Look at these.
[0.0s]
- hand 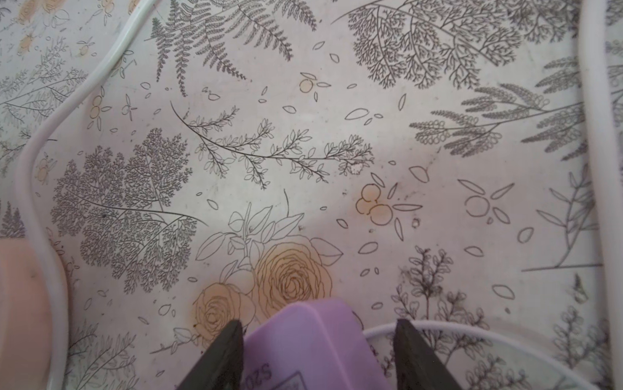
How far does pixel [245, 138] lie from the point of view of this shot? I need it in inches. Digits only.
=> 6.0
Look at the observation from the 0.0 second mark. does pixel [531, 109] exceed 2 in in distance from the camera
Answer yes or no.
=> yes
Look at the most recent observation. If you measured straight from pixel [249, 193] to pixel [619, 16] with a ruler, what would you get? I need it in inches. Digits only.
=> 6.5
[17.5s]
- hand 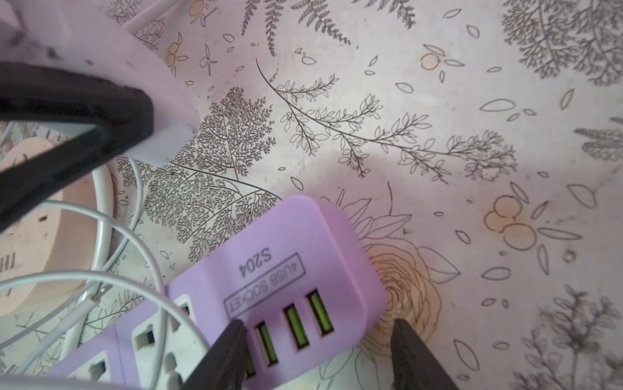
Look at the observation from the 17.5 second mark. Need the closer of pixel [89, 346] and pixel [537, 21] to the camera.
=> pixel [537, 21]
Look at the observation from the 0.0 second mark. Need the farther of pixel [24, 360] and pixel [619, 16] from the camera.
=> pixel [24, 360]
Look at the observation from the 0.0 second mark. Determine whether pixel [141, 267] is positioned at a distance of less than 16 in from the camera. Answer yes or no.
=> yes
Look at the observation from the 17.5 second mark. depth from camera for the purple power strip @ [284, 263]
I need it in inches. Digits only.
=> 3.7
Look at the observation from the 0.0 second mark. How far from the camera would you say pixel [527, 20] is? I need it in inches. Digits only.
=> 4.3
